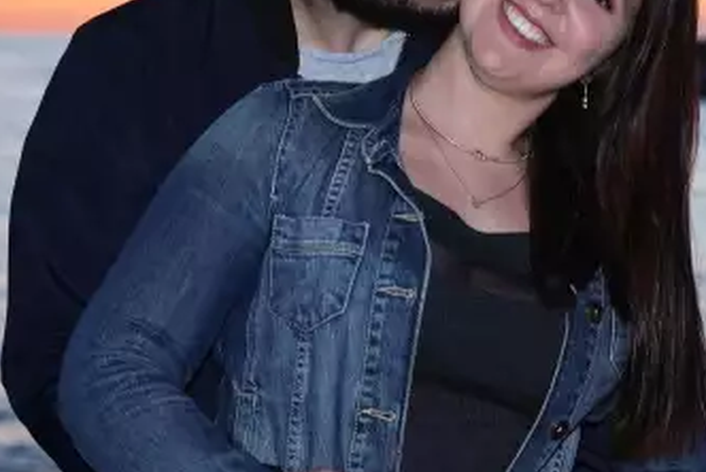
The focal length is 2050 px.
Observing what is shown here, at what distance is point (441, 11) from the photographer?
320 centimetres

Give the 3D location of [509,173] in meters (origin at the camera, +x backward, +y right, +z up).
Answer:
(-2.57, 0.20, 0.08)

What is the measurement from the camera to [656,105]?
8.42 feet

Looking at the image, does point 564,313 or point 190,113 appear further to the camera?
point 190,113

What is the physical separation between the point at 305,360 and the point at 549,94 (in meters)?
0.48

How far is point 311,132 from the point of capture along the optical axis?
239 cm

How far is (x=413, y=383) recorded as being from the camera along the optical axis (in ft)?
7.87

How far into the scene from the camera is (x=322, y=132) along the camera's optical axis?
2397 mm

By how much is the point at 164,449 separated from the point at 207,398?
50 cm

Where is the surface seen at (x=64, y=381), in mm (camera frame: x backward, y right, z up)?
(-2307, -318, -161)

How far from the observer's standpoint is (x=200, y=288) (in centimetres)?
228

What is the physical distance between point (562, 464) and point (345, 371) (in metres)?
0.36

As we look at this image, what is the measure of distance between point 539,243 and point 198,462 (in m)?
0.51

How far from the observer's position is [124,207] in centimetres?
287

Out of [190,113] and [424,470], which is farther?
[190,113]

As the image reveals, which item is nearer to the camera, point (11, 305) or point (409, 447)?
point (409, 447)

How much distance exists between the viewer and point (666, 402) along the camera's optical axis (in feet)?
8.47

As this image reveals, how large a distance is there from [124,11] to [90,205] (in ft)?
1.08

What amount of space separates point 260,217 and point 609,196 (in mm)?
476

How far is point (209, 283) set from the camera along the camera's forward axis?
7.50 ft

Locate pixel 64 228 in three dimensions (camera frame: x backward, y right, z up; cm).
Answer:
(-285, -39, 1)
